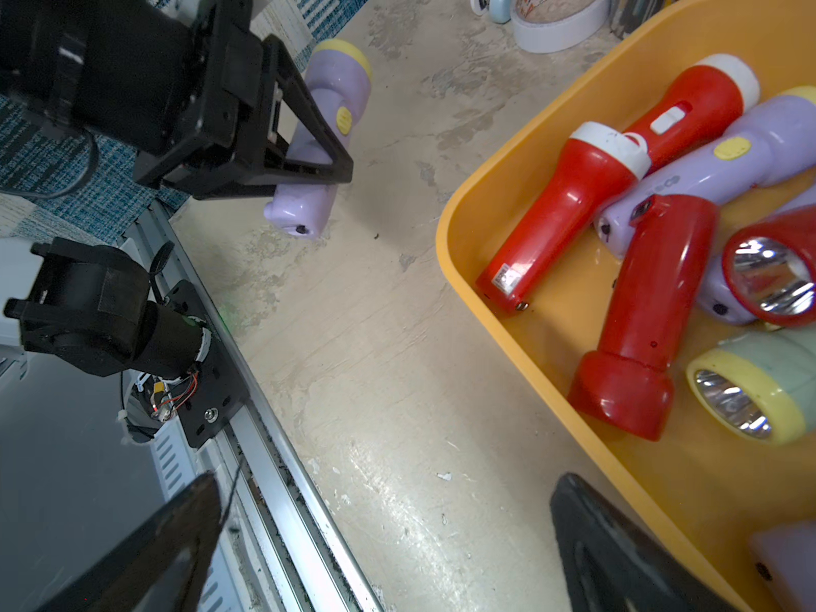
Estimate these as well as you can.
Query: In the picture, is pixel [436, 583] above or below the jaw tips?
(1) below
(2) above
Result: (1)
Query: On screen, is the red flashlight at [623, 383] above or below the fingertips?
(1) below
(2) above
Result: (2)
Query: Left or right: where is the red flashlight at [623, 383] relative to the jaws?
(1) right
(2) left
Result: (1)
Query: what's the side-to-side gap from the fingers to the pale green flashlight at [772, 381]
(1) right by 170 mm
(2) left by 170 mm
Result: (1)
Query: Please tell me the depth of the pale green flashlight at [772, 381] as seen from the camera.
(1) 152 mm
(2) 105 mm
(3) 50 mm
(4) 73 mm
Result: (1)
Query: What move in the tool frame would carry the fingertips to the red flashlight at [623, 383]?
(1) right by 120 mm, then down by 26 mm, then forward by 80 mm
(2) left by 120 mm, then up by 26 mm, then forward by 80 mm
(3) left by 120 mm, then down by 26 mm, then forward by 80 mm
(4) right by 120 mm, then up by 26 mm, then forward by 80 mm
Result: (1)
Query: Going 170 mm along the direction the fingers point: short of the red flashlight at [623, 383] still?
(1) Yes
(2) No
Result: (2)
